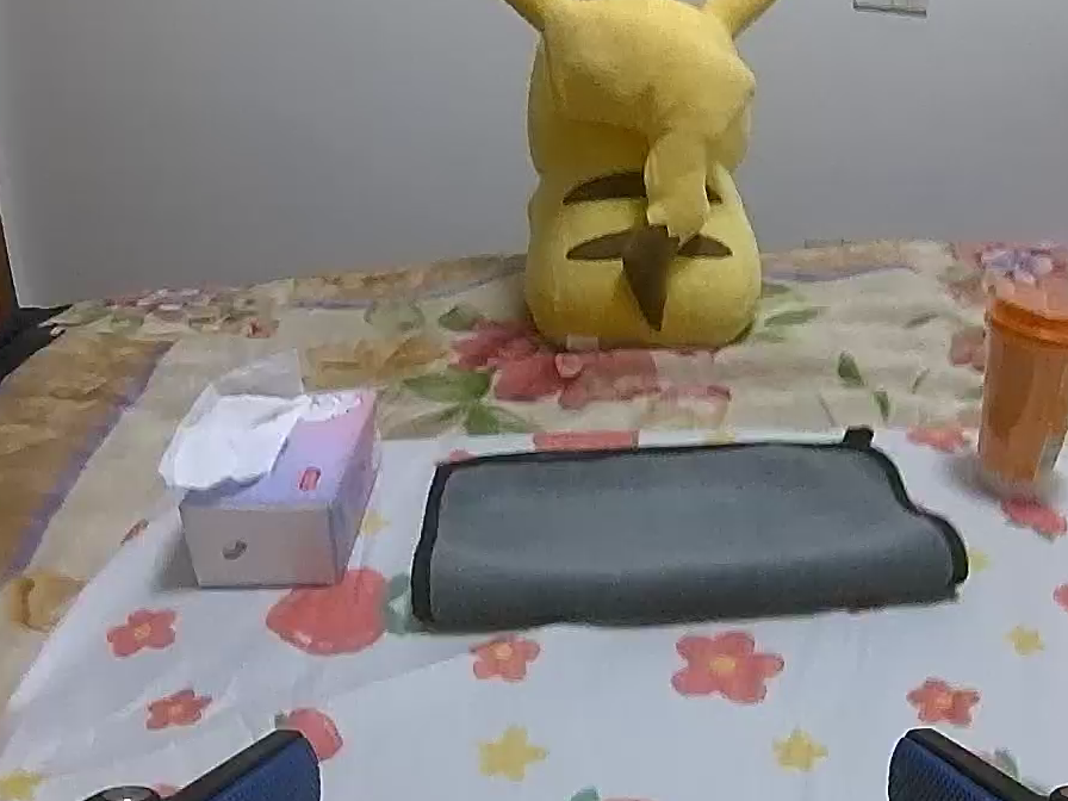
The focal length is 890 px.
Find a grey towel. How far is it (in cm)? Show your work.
Position in the image: (683, 534)
Edge pixels: (415, 551), (941, 516)
Size in pixels = sqrt((941 - 415)^2 + (551 - 516)^2) = 527 px
True size ≈ 29.6 cm
Depth = focal length * true size / size in pixels = 890 * 29.6 / 527 = 50.0 cm
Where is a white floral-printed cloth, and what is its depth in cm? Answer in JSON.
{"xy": [639, 734], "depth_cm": 37.9}
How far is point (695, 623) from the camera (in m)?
0.45
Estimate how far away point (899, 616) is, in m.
0.45
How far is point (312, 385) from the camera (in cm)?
78.8
